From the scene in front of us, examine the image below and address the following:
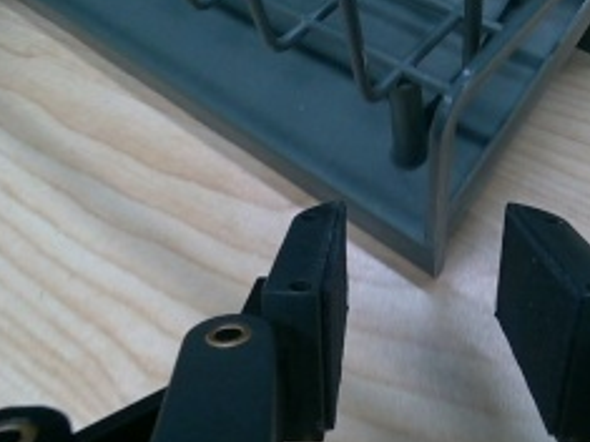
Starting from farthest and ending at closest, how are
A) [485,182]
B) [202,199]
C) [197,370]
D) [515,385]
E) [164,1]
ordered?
[164,1] → [202,199] → [485,182] → [515,385] → [197,370]

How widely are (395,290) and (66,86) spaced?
14.0 centimetres

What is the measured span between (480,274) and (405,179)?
0.107 ft

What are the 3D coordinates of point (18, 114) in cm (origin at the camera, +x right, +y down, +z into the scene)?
(-9.3, -3.6, 20.3)

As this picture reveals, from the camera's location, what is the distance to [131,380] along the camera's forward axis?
0.142 m

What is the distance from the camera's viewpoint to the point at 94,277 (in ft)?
0.526

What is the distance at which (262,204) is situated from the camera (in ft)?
0.523

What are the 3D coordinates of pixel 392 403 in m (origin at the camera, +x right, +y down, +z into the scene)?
(0.023, 0.042, 0.122)

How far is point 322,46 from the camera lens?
0.162m

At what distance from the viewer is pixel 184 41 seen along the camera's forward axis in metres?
0.181

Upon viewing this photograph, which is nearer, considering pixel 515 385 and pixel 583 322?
pixel 583 322

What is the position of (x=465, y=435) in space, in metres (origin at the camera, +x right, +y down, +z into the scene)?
(0.037, 0.047, 0.115)

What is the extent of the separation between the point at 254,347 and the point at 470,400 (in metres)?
0.071

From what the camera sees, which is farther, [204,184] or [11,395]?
[204,184]

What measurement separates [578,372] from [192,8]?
164 mm

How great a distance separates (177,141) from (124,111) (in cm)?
2.6

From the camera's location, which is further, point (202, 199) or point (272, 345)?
point (202, 199)

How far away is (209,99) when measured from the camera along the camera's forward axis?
0.166 metres

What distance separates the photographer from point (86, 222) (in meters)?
0.171

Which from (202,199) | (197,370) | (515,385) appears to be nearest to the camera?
(197,370)

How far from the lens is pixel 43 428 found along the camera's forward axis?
0.062 metres

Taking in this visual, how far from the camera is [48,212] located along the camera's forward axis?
176 millimetres
